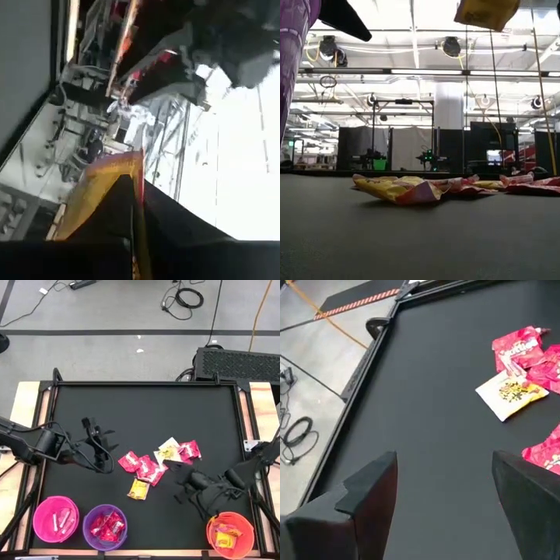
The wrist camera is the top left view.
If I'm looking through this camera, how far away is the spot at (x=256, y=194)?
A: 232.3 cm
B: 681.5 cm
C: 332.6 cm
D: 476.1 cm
C
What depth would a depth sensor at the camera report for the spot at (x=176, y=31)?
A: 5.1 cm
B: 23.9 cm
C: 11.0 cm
B
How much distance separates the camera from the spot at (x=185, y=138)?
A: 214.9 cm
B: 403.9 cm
B
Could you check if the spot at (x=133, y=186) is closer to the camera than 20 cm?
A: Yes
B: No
A
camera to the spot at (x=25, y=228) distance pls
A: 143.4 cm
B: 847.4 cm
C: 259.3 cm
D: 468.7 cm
C
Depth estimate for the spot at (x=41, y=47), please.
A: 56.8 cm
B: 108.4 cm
A
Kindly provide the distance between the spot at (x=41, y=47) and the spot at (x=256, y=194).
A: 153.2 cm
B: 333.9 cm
B
